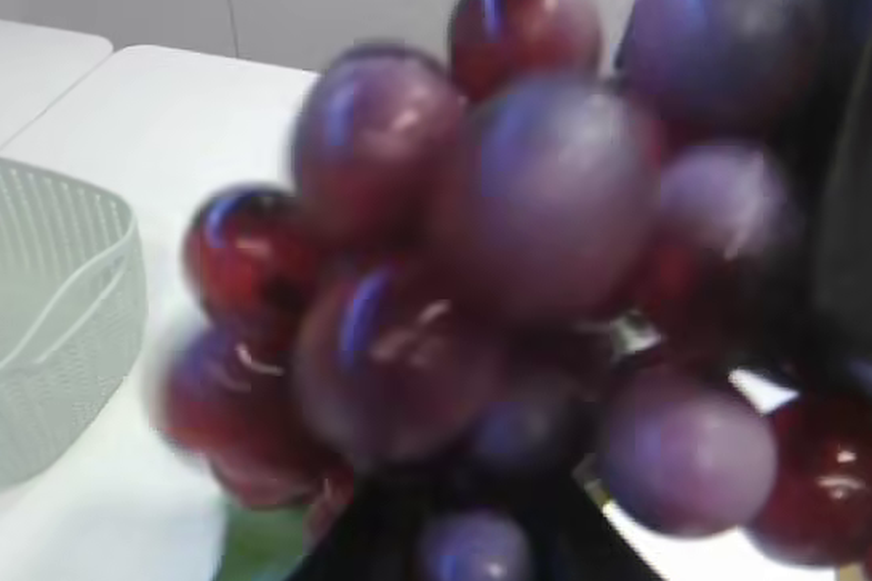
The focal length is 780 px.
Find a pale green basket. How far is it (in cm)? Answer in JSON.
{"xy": [24, 343], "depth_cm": 34.4}
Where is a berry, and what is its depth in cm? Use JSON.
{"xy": [482, 580], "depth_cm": 8.5}
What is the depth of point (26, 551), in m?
0.374
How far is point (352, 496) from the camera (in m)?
0.105
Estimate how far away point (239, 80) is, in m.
0.700
